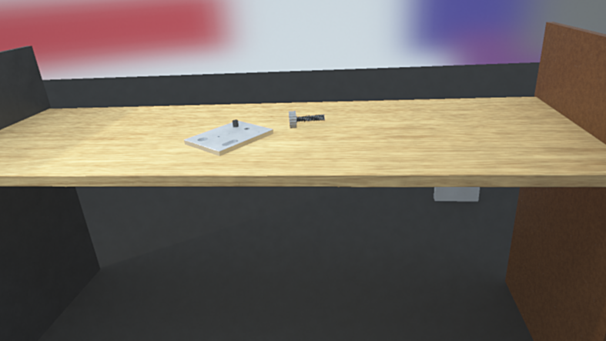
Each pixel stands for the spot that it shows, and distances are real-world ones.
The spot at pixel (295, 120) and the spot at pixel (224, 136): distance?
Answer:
roughly 198 millimetres
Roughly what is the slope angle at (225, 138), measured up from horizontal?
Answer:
roughly 2 degrees
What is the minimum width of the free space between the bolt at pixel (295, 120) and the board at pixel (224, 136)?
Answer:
roughly 48 millimetres
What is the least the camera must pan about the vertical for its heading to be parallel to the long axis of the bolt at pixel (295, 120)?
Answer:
roughly 88 degrees
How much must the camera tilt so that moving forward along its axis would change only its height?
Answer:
roughly 65 degrees
